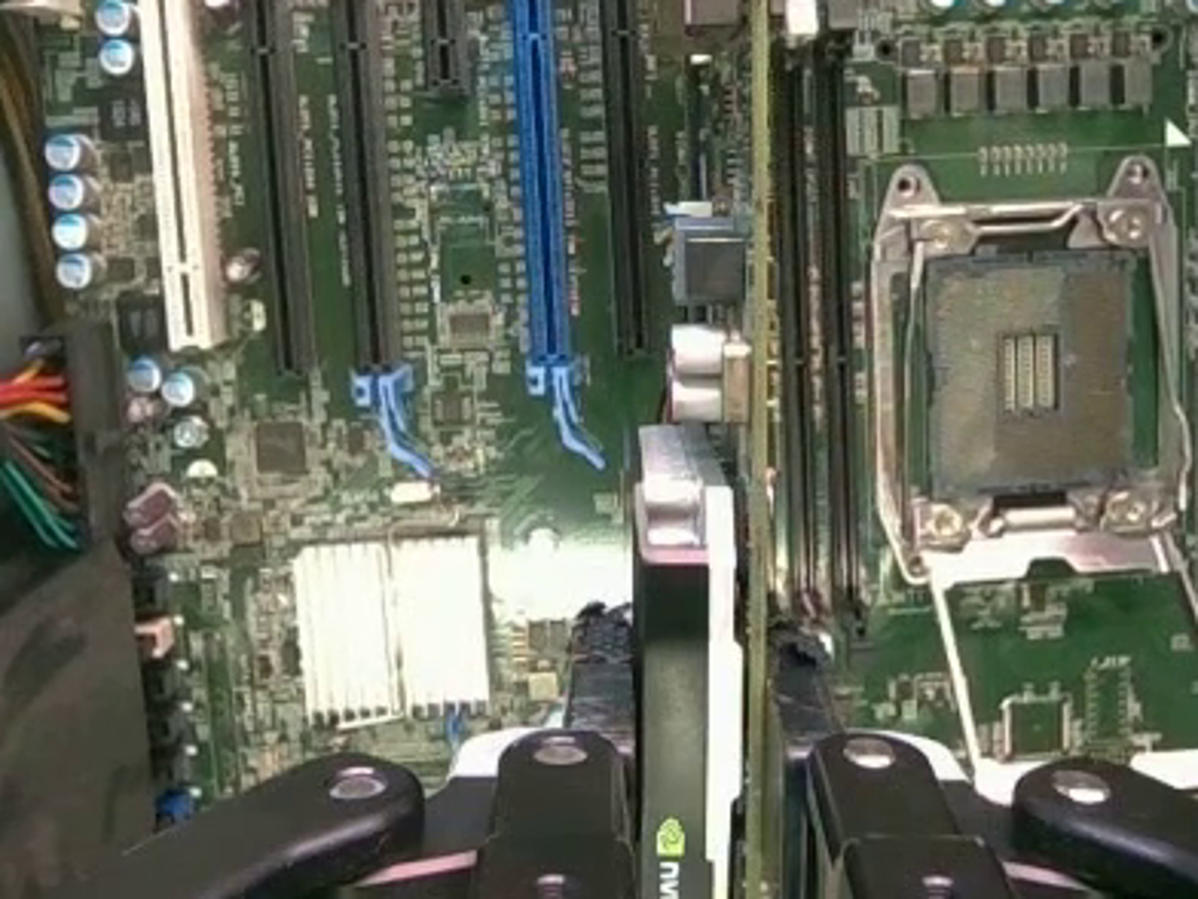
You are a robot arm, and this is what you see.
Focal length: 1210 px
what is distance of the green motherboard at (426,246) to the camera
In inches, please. It's 11.2 inches away.
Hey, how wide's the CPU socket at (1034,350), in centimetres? That'd be about 7.5 centimetres.
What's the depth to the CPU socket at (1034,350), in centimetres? I'd estimate 29.3 centimetres.
